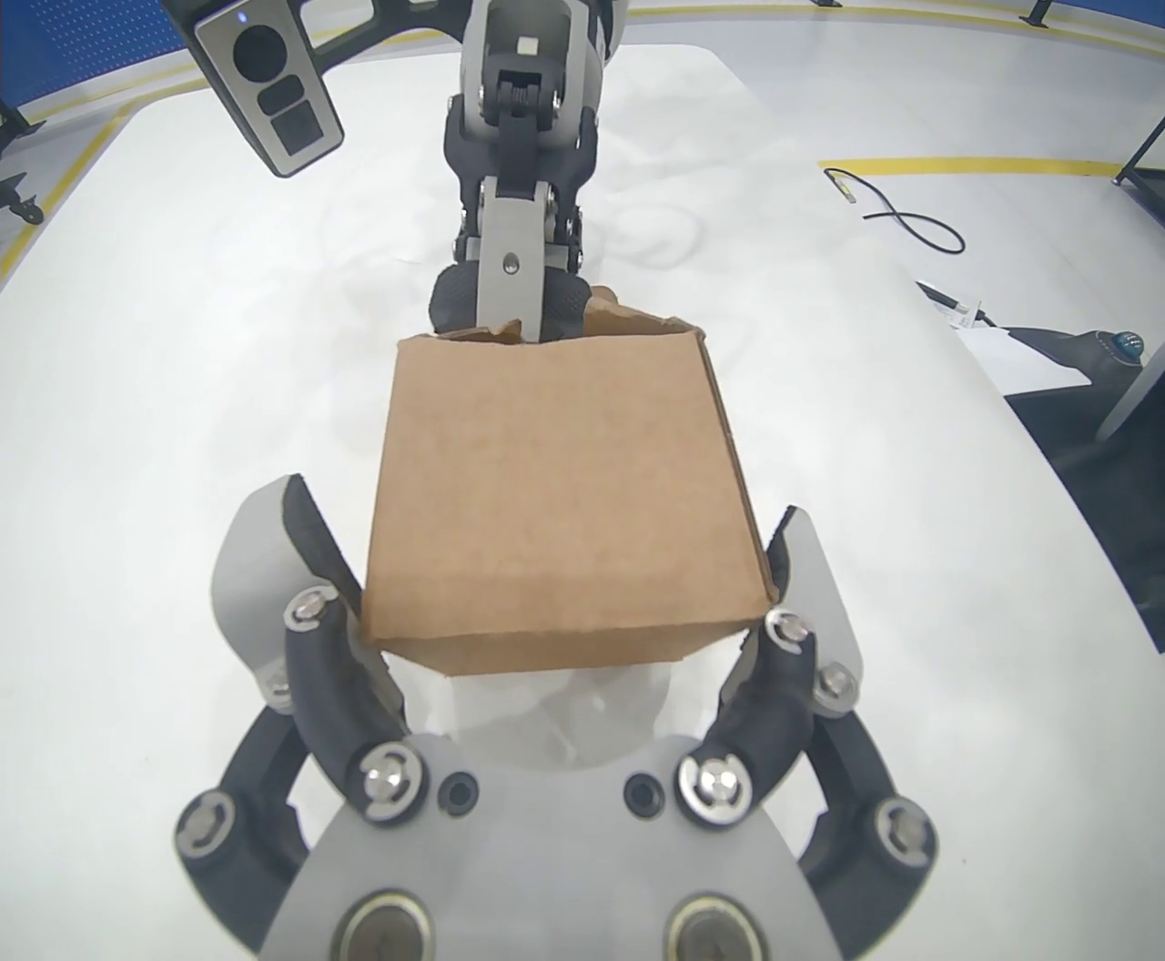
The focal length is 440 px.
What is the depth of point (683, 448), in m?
0.100
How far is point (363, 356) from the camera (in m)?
0.224
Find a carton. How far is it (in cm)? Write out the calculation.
Location: (555, 492)
Opposite edges: (375, 508), (748, 499)
Size in pixels = √((748 - 375)² + (508 - 499)²) = 373 px
Actual size ≈ 8.2 cm
Depth = focal length · actual size / size in pixels = 440 · 8.2 / 373 = 9.7 cm
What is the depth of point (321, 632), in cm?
7.7
